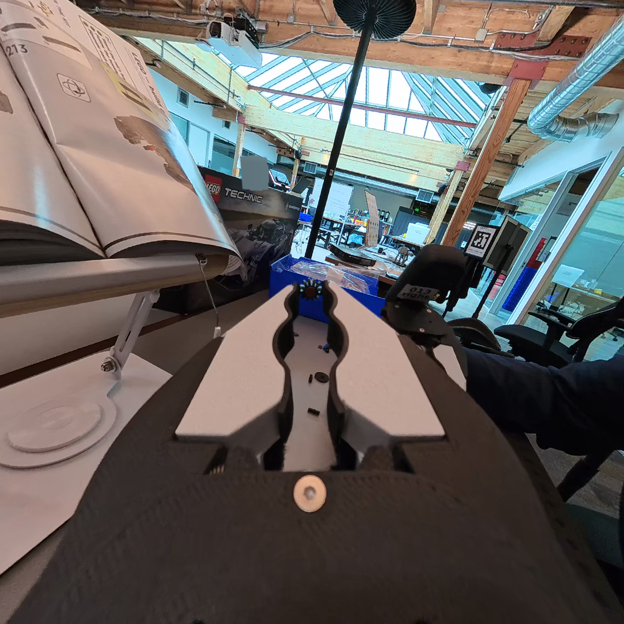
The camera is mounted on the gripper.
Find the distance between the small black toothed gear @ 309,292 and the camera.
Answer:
The small black toothed gear @ 309,292 sits about 14.5 centimeters away.
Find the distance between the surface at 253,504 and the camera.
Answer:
The surface at 253,504 sits about 4.8 centimeters away.
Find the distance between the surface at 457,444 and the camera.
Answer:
The surface at 457,444 sits about 6.1 centimeters away.
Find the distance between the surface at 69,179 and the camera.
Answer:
The surface at 69,179 sits about 17.9 centimeters away.
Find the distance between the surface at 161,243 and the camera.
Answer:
The surface at 161,243 sits about 21.0 centimeters away.
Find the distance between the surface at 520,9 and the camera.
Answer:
The surface at 520,9 sits about 281.7 centimeters away.
